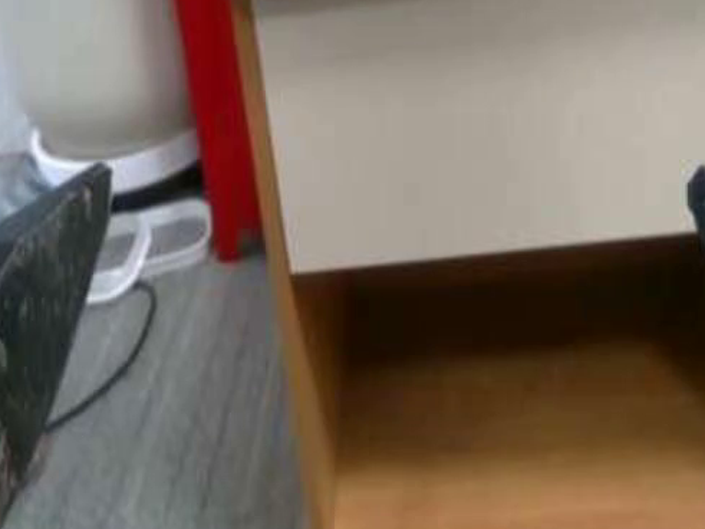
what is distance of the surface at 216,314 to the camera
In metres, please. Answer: 0.957 m
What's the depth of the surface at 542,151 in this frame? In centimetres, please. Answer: 42.0 cm
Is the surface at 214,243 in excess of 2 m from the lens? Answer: No
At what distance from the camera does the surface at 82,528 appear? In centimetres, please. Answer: 73.4 cm
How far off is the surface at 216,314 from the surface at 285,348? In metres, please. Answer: 0.486 m
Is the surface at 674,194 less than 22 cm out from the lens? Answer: No
